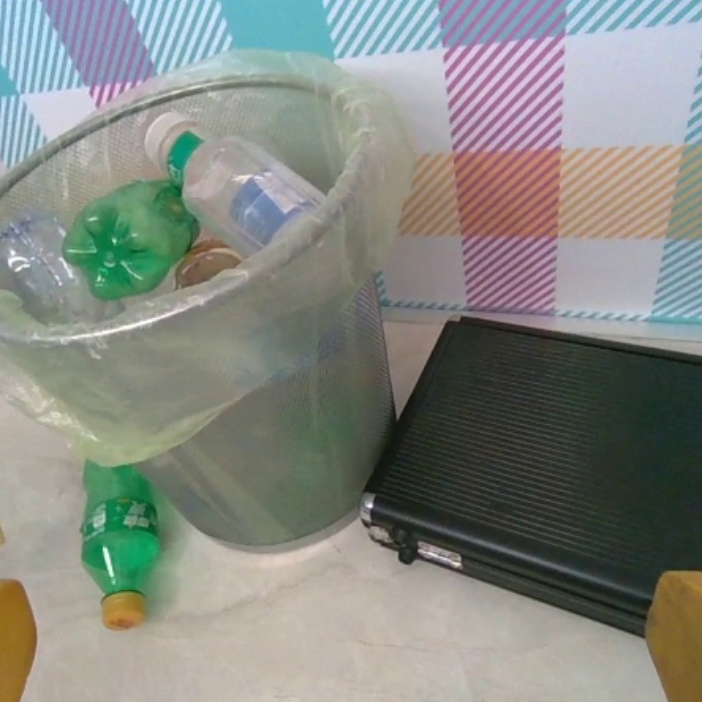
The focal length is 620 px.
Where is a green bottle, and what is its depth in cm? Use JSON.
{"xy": [135, 231], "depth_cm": 36.0}
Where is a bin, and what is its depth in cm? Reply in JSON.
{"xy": [239, 383], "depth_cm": 33.6}
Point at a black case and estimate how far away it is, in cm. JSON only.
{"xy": [560, 468], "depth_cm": 42.7}
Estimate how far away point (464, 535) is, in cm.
41.5
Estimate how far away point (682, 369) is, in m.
0.454
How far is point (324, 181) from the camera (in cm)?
44.9
